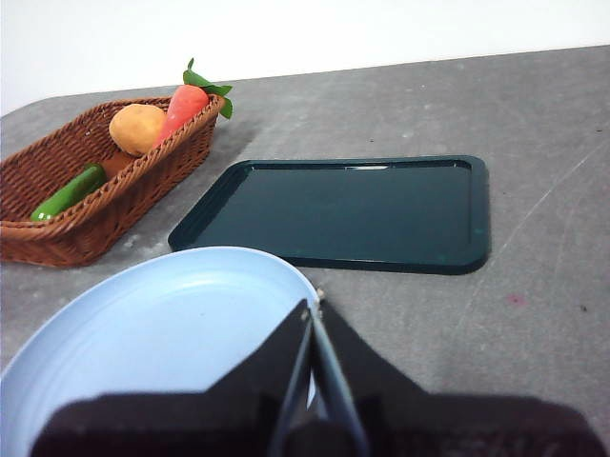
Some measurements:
Tell me the sideways distance I'd have to cover to line up with the dark green tray near (343, 210). Reply in plain English.
Answer:
Lining my fingers up with the dark green tray near (343, 210) takes a sideways move of 27 mm to the right.
Which way should I jog the tool to line it up with the blue plate near (143, 324), left or right? Reply in plain English.
Answer:
To grasp the blue plate near (143, 324), the jaws have to slide left.
Along the approach axis only, how far from the fingertips to the dark green tray near (343, 210)? Reply in plain English.
Answer:
The gripper's remaining advance to be level with the dark green tray near (343, 210) is 259 mm.
lateral offset of the pepper near (69, 193) from the gripper fingers? Reply in plain English.
Answer:
The lateral move that lines the hand up with the pepper near (69, 193) is 237 mm to the left.
